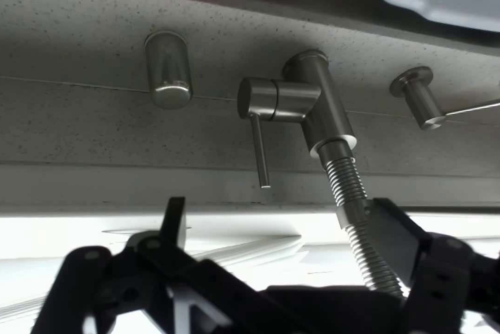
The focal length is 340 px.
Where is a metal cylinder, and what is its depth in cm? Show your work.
Position in the image: (168, 69)
Opposite edges: (164, 30), (172, 109)
Size in pixels = √((172 − 164)² + (109 − 30)²) = 79 px
Actual size ≈ 8.0 cm
Distance = focal length × actual size ÷ size in pixels = 340 × 8.0 ÷ 79 = 34.4 cm
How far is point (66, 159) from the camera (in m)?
0.338
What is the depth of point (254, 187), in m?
0.387
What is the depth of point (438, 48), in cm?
41.0
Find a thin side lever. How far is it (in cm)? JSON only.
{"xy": [259, 151], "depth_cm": 33.5}
